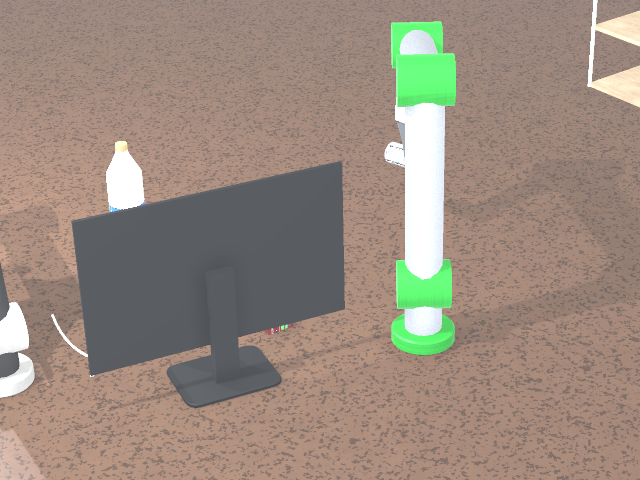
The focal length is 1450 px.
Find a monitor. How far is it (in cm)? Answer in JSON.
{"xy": [211, 278], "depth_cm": 301.4}
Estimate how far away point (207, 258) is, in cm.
302.0
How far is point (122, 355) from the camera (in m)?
3.035
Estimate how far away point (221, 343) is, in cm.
309.7
